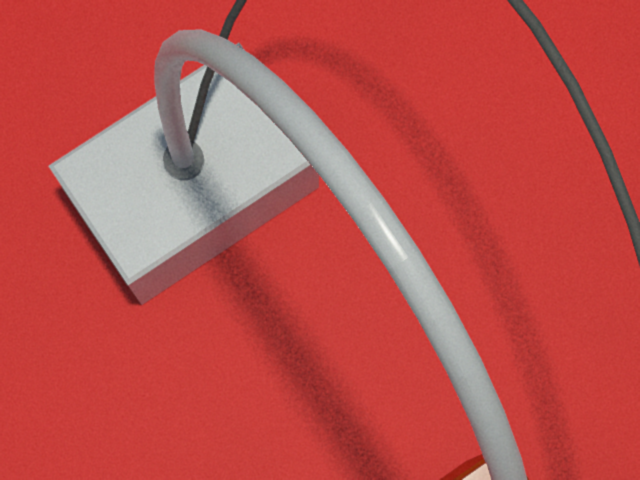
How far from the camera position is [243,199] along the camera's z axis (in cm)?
72.5

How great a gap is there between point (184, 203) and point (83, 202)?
0.046 metres

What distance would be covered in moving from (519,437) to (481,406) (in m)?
0.354

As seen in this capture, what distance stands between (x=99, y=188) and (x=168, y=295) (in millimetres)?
82

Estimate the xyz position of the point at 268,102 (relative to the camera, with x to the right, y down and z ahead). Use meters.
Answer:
(-0.014, -0.038, 0.436)

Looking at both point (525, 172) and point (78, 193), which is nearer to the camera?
point (78, 193)

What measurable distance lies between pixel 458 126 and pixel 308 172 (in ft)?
0.323

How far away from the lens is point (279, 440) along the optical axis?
2.534 ft

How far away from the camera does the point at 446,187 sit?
0.796 m

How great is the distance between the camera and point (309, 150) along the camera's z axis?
422 mm

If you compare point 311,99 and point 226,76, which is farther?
point 311,99

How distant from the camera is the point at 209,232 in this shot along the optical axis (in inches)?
28.61

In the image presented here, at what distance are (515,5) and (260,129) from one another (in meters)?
0.240

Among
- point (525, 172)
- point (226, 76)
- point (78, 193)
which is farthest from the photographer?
point (525, 172)

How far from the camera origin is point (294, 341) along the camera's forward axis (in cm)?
78.1

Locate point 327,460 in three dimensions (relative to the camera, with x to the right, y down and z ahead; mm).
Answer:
(4, 107, 771)

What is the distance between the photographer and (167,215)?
2.374 ft

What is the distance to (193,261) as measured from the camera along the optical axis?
2.507ft

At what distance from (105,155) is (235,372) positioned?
12.8 centimetres

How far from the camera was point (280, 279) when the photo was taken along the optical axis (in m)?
0.787

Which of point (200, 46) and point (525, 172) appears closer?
point (200, 46)

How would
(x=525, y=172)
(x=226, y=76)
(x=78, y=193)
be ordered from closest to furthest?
(x=226, y=76)
(x=78, y=193)
(x=525, y=172)

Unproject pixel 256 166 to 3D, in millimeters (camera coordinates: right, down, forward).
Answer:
(-29, -34, 728)
